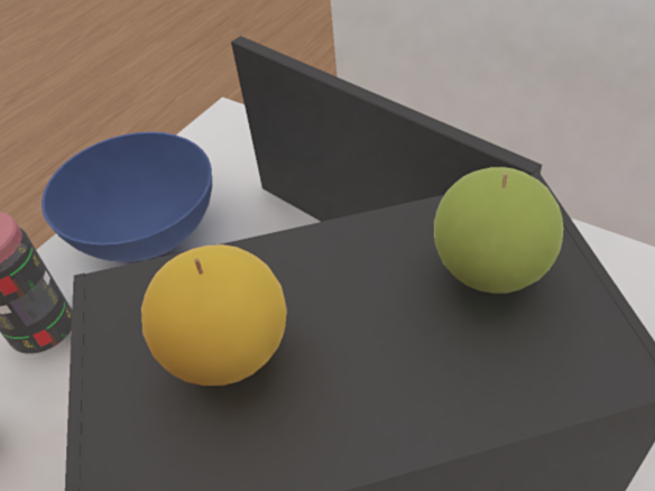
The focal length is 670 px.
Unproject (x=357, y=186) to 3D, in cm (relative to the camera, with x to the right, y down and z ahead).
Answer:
(3.0, -5.9, 66.7)

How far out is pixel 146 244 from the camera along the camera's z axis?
67.7 centimetres

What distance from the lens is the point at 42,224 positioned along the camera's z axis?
1.70 m

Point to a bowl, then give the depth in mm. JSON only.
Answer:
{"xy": [129, 196], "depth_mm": 803}

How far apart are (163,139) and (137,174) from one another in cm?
5.5

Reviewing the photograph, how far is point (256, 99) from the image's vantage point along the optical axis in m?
0.69

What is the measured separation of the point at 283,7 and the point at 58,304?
1929 millimetres

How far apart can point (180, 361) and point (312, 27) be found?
6.754 ft

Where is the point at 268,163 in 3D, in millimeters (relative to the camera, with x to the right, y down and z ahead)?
(-66, -93, 757)

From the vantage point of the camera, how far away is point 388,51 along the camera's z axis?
111.0 cm

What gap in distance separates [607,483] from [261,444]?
0.796ft

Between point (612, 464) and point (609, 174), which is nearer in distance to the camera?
point (612, 464)

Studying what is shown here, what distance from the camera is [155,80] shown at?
2104mm

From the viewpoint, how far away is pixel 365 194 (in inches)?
26.24

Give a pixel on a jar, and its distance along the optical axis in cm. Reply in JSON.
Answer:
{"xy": [9, 281], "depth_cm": 59.6}

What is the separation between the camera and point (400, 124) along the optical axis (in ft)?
1.86

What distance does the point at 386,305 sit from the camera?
0.42 meters
